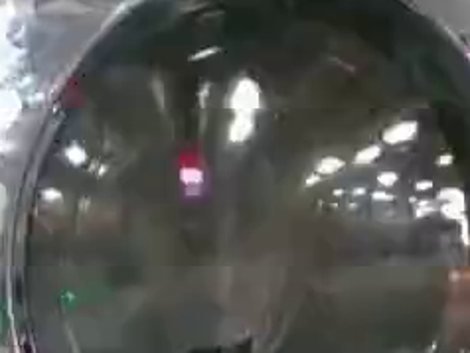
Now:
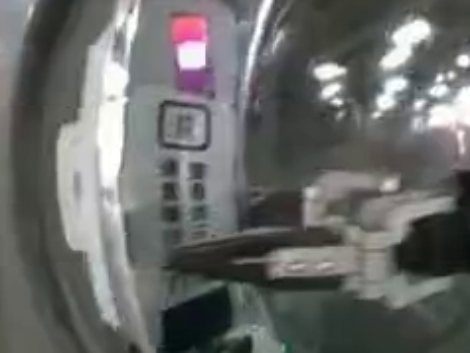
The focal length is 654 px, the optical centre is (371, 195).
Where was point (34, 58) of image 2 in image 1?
out of view
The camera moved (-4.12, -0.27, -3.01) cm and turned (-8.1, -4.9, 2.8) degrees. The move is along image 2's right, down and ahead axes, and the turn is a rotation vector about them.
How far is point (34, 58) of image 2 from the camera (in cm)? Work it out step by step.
In image 1: out of view, so can't triangulate
Depth ≈ 39.8 cm
